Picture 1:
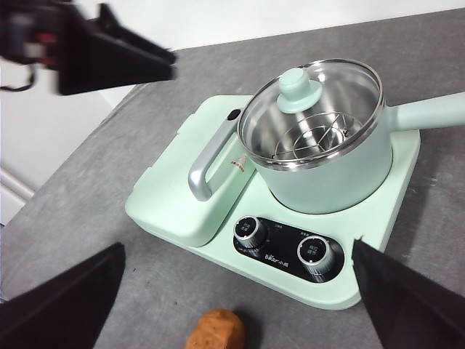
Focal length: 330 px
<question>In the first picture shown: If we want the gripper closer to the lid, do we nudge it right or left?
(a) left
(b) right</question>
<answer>b</answer>
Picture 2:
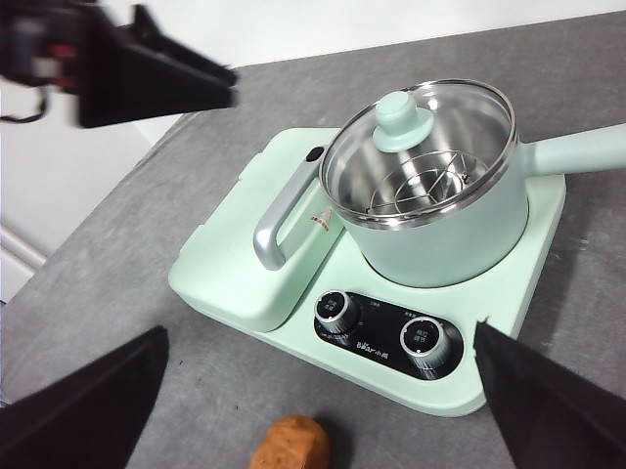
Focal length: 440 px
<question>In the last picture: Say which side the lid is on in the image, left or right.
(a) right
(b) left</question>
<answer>a</answer>
